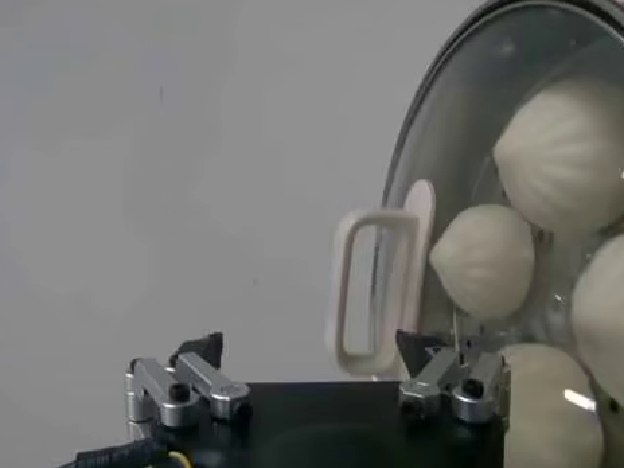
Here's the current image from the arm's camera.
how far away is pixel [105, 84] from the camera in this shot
The camera is 528 mm from pixel [105, 84].
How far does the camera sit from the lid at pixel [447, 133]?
About 306 mm.
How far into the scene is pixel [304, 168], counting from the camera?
About 567 mm.
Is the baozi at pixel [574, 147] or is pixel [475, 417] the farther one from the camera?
The baozi at pixel [574, 147], I'd say.
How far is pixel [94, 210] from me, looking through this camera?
It's 545 mm away.
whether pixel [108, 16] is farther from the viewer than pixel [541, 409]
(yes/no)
yes
